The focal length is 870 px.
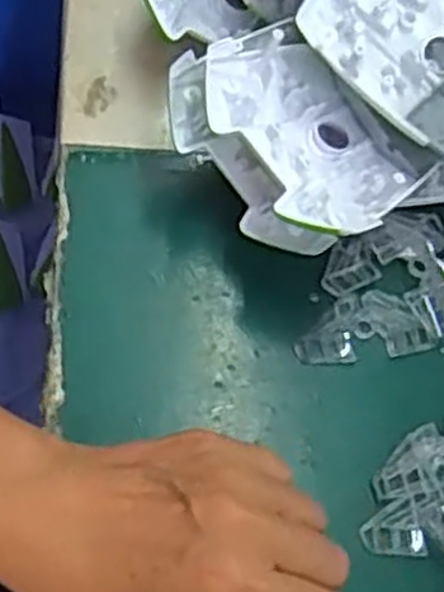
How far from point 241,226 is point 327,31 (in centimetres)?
9.2

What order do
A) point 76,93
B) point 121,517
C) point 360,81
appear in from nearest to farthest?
point 121,517
point 360,81
point 76,93

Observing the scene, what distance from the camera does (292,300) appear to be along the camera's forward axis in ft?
1.317

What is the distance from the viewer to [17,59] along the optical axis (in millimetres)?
793

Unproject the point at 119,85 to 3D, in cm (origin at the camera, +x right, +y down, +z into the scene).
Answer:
(-5.1, -10.4, 43.2)

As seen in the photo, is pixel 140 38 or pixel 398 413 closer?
pixel 398 413

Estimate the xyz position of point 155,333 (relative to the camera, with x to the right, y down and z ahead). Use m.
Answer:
(-0.030, 0.017, 0.389)

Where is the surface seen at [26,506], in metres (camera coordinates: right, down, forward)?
(-0.066, 0.071, 0.290)

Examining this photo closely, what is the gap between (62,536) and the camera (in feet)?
0.941

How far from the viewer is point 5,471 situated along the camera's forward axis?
0.293 m

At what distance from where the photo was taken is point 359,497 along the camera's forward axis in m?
0.369

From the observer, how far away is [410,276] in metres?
0.406

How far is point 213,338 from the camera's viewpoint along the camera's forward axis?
391 millimetres

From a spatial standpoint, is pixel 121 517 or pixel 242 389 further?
pixel 242 389

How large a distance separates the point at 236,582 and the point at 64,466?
72mm

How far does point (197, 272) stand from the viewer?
15.84 inches

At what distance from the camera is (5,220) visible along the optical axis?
2.595ft

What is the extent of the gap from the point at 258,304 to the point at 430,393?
0.285 ft

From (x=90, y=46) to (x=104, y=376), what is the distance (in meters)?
0.171

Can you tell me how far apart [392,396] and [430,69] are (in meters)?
0.145

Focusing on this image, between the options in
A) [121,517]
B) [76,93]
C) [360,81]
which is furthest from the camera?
[76,93]
